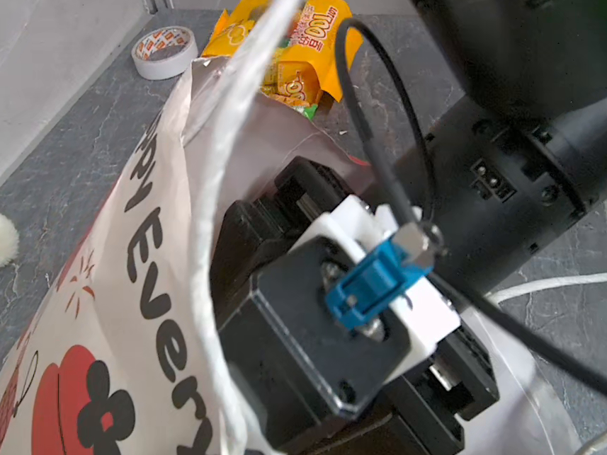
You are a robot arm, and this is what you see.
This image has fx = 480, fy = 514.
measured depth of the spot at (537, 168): 0.16m
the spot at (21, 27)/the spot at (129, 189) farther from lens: The spot at (21, 27)
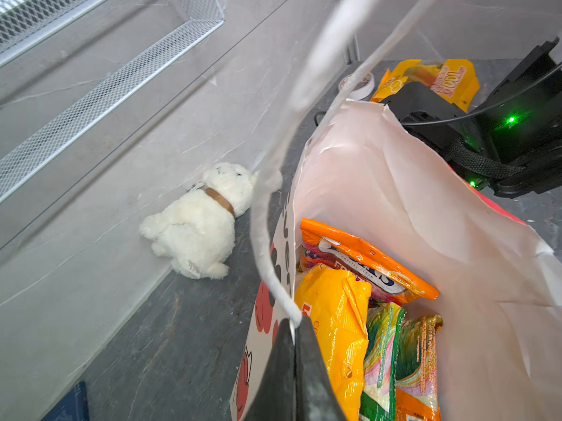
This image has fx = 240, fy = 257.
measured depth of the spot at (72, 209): 0.41m
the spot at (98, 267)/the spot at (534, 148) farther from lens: The spot at (98, 267)
